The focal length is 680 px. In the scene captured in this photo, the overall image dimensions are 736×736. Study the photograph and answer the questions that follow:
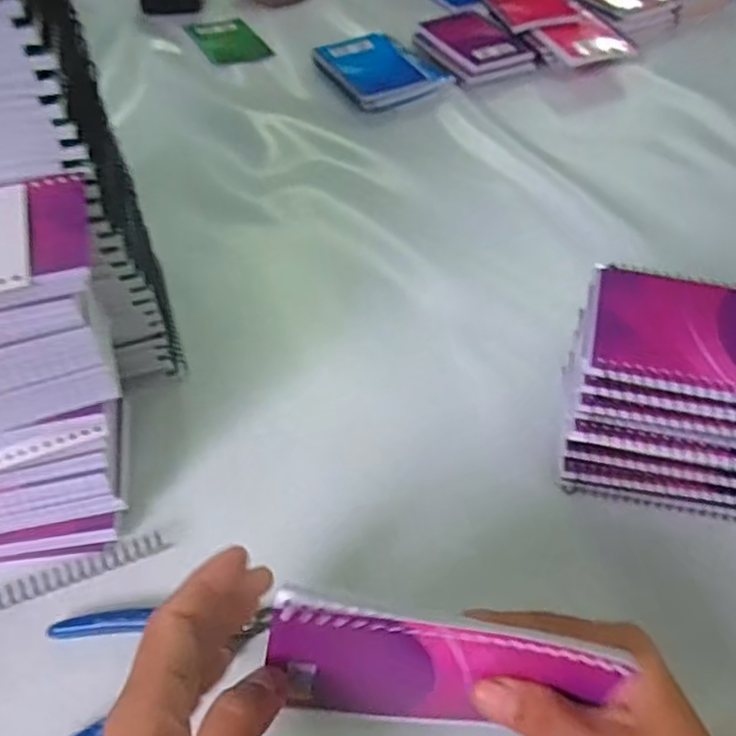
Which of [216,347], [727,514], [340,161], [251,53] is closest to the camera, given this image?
[727,514]

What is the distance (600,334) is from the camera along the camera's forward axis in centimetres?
36.8

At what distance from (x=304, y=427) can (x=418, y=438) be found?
0.078 m

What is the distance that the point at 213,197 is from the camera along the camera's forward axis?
2.082ft

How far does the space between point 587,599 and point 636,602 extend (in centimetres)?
2.6

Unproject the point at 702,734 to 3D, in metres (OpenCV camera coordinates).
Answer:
(0.125, 0.137, 0.254)

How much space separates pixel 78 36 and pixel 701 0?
2.506ft

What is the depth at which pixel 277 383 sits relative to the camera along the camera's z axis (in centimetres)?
48.9

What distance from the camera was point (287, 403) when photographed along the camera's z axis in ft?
1.566

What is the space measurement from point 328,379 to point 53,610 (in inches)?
8.80

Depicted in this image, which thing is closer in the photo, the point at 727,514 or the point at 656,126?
the point at 727,514

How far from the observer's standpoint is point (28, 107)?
31.8 cm

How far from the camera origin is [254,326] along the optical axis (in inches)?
20.59

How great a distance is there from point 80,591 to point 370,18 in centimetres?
78.6

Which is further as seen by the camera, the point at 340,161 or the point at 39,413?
the point at 340,161

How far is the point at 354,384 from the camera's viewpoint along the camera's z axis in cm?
48.5

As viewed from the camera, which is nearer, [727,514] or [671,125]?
[727,514]

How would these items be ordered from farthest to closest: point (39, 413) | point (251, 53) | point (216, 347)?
point (251, 53)
point (216, 347)
point (39, 413)

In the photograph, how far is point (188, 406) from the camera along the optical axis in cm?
46.9

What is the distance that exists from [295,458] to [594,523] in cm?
19.0

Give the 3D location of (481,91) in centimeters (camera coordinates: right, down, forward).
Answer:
(12.4, -30.2, 74.3)

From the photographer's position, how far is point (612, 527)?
1.301 feet

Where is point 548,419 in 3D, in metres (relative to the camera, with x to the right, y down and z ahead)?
(0.118, 0.034, 0.446)
